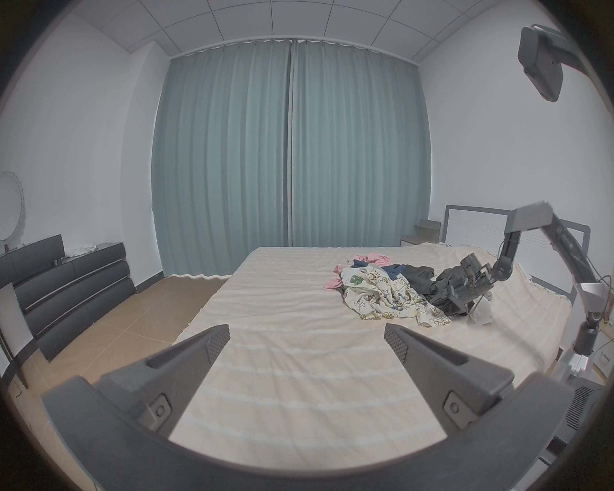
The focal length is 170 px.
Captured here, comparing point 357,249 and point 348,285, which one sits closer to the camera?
point 348,285

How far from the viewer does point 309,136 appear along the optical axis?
1455mm

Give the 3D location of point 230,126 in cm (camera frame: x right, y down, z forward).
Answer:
(-76.3, -120.0, 136.0)

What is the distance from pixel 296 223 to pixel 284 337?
131.0cm

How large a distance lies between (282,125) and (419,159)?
1600 millimetres

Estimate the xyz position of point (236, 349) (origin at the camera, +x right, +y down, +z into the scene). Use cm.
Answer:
(-18.3, 27.6, 37.1)

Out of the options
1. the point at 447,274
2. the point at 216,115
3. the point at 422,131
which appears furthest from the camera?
the point at 422,131

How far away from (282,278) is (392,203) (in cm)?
152.8

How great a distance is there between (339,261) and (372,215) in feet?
2.992

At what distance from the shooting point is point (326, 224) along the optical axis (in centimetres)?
168.8

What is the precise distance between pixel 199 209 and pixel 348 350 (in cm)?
182.2

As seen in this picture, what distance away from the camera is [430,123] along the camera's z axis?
1.435m

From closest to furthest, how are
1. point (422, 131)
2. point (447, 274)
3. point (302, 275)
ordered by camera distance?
1. point (447, 274)
2. point (302, 275)
3. point (422, 131)

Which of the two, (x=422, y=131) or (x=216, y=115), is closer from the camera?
(x=216, y=115)

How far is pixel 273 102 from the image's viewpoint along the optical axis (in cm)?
132.7

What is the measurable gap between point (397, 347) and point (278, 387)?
0.331 meters

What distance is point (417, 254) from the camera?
117.7 centimetres

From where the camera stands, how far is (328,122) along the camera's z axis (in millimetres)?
1432

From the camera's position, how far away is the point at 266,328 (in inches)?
18.44

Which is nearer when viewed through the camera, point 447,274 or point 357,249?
point 447,274

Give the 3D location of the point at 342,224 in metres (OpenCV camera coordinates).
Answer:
(0.392, -0.218, 1.699)

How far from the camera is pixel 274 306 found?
0.593 m

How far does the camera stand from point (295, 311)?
1.833 feet
